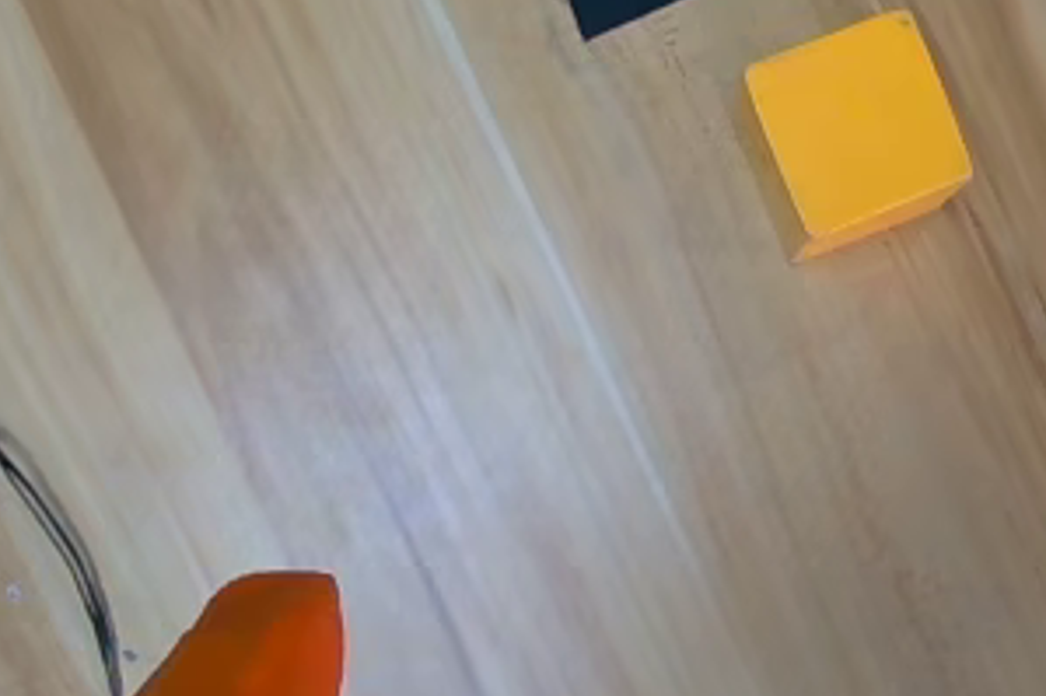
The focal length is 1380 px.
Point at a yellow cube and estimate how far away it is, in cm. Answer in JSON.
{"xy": [855, 110], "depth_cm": 28.9}
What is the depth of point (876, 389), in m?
0.33
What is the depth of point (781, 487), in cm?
33.5
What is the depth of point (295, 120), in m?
0.33
